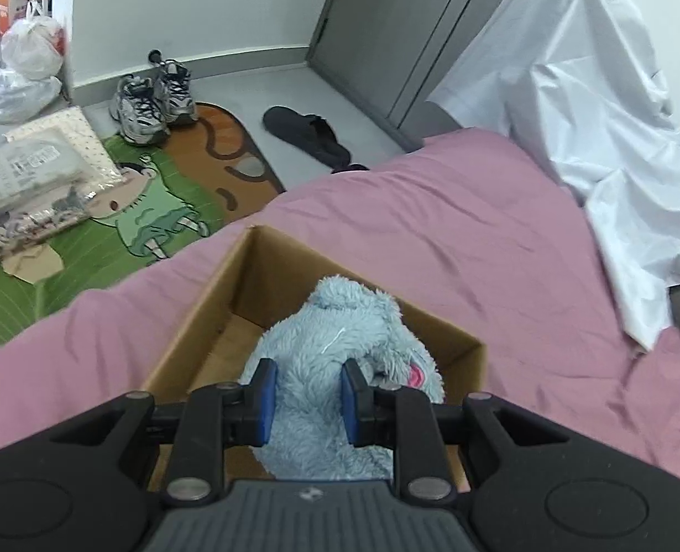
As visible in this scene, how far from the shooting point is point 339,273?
229 millimetres

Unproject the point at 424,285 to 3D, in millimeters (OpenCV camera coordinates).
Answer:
(76, 8, 366)

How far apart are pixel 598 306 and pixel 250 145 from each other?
950mm

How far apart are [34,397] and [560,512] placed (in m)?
0.28

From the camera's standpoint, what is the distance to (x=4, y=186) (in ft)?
2.15

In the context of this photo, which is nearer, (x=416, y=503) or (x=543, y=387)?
(x=416, y=503)

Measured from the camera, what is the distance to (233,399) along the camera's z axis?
10.3cm

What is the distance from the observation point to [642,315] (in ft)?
1.48

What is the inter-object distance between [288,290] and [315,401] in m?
0.12

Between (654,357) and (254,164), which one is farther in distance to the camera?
(254,164)

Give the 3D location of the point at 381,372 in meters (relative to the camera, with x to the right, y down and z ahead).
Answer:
(0.016, 0.037, 0.156)

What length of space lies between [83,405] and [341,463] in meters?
0.17

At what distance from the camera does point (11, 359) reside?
209 mm

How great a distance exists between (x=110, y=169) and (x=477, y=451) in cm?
100.1

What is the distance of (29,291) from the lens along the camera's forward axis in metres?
0.64

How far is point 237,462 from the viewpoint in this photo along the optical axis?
0.22 m

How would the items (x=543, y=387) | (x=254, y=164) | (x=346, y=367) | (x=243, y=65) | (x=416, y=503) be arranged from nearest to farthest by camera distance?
(x=416, y=503) → (x=346, y=367) → (x=543, y=387) → (x=254, y=164) → (x=243, y=65)

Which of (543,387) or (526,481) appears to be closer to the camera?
(526,481)

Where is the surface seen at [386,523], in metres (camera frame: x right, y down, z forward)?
(0.007, 0.037, 0.053)

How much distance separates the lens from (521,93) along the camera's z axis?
58.4 centimetres

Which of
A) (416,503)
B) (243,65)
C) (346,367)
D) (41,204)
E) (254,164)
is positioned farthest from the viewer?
(243,65)

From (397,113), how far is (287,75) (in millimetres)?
440

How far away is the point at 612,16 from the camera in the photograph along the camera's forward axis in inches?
20.77
